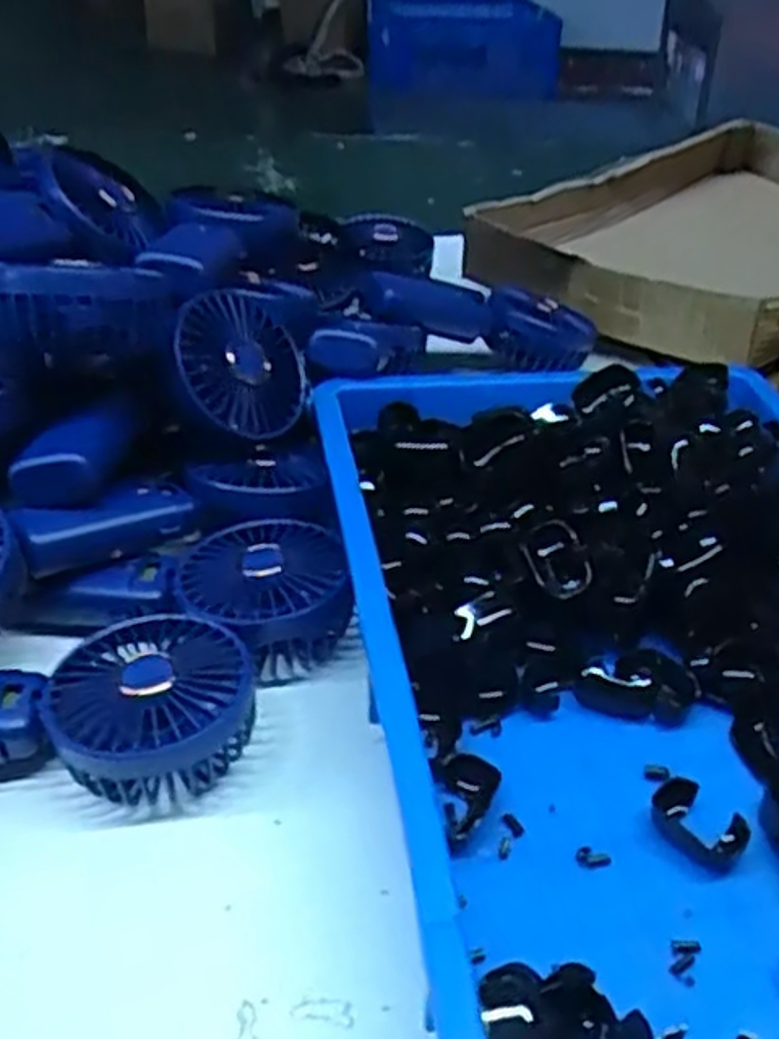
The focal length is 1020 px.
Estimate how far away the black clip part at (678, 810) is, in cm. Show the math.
Edges: (653, 792), (740, 856)
Real span ≈ 4.7 cm
Apparent span = √((740 - 653)² + (856 - 792)²) = 108 px
Depth = focal length × real span / apparent span = 1020 × 4.7 / 108 = 44.4 cm
